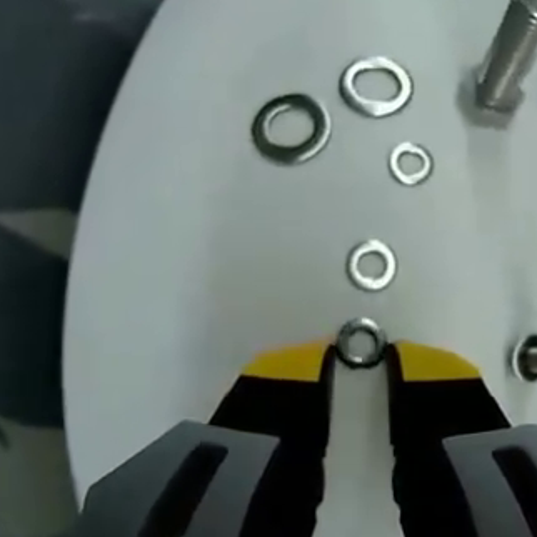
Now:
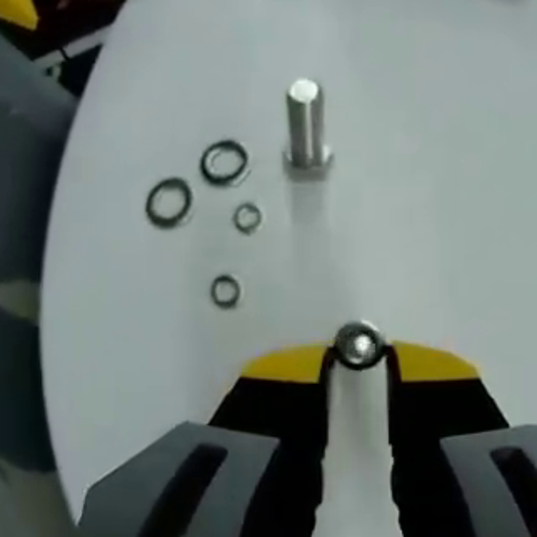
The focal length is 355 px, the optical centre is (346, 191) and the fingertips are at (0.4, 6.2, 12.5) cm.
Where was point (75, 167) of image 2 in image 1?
[148, 69]
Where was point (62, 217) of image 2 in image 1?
[121, 132]
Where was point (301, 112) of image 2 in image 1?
[519, 32]
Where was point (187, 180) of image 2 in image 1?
[317, 102]
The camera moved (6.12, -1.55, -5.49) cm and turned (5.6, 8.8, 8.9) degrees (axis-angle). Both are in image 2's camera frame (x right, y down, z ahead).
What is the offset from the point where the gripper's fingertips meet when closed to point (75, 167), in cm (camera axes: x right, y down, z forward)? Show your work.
Same point in image 1: (148, 69)
Lens distortion: too large to triangulate
Depth ≈ 22.0 cm
Right of the camera ≈ -21.4 cm
Down from the camera ≈ -1.9 cm
From the fingertips = (right, down, depth) − fingertips = (-21.4, -1.9, 22.0) − (0.4, 6.2, 12.5) = (-21.8, -8.1, 9.5) cm
Between the fingers? no
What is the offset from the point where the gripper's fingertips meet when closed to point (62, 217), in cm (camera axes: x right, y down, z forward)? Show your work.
Same point in image 1: (121, 132)
Lens distortion: too large to triangulate
Depth ≈ 20.0 cm
Right of the camera ≈ -21.1 cm
Down from the camera ≈ 1.9 cm
From the fingertips = (right, down, depth) − fingertips = (-21.1, 1.9, 20.0) − (0.4, 6.2, 12.5) = (-21.5, -4.3, 7.5) cm
Between the fingers? no
